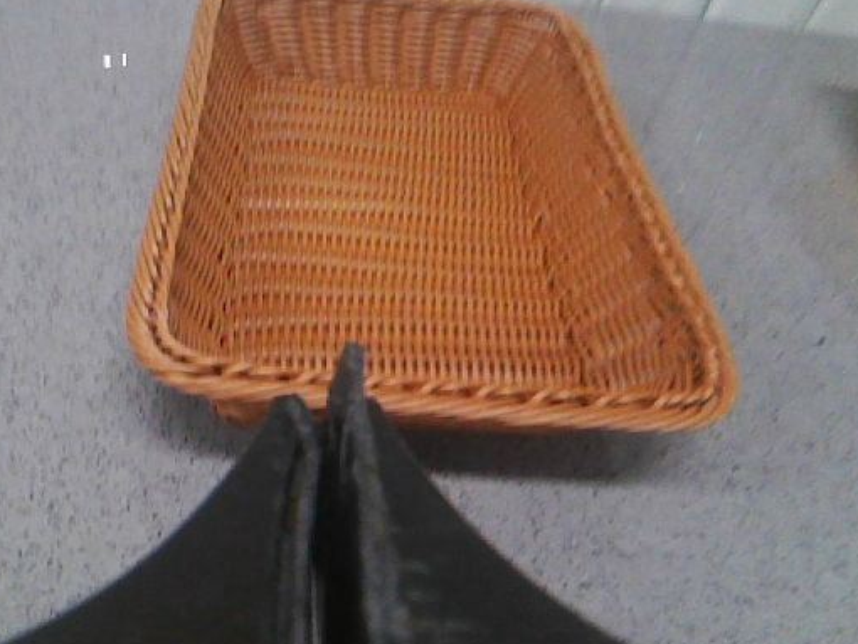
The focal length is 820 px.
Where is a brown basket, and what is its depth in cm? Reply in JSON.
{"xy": [404, 172], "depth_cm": 48.9}
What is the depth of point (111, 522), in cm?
32.5
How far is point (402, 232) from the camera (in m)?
0.447
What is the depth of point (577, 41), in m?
0.516
